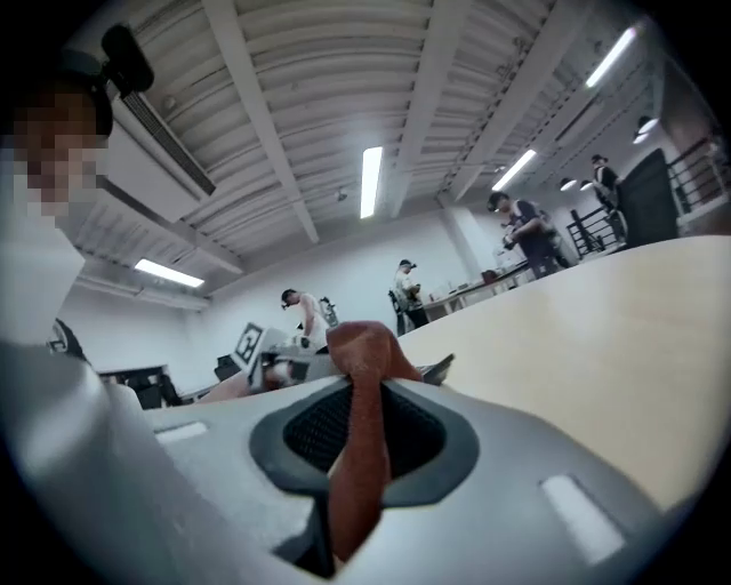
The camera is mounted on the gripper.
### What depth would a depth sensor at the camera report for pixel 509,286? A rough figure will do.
3.2 m.

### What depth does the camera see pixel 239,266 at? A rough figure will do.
3.2 m.

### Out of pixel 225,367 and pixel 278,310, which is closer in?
Pixel 225,367.

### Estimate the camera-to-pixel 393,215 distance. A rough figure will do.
3.5 m.

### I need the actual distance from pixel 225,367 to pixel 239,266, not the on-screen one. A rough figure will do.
2.0 m.

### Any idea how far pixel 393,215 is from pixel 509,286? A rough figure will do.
3.0 m.

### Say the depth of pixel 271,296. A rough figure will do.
3.3 m.

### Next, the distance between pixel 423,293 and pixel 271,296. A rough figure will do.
3.1 m.

